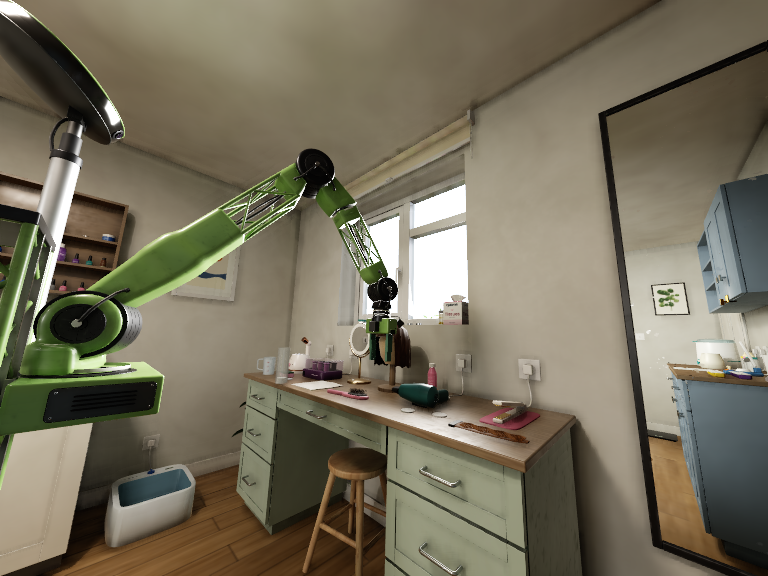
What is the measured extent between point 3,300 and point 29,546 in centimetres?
148.0

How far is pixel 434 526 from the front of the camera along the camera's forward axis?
0.768 meters

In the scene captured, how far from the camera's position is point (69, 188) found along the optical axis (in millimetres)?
726

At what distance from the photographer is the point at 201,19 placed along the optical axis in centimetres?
112.7

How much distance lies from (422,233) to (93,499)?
8.507ft

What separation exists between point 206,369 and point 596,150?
107.13 inches

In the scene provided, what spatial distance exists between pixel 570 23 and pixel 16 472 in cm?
290.5

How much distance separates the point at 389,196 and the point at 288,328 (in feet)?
5.106

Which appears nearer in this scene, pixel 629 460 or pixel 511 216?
pixel 629 460

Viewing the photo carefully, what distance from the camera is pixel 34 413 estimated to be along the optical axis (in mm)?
464

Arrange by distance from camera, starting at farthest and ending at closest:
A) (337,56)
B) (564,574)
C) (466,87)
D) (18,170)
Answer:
(18,170) > (466,87) > (337,56) > (564,574)

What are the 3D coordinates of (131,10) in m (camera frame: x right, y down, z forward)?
(-1.026, -1.127, 1.102)

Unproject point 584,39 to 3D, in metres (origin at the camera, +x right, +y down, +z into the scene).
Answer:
(0.855, -1.060, 1.158)

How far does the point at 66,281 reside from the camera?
1.617 meters

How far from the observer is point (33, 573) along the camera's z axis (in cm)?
115.1

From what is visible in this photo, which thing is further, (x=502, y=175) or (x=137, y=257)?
(x=502, y=175)

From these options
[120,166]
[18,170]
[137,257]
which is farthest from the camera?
[120,166]

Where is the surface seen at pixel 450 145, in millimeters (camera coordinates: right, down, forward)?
(388, -832, 1584)

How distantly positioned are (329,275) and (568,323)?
1727 mm

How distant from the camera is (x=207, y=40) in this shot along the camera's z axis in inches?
47.53

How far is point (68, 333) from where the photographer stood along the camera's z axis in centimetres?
54.2

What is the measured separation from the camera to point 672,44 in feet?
3.209

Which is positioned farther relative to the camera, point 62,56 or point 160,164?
point 160,164
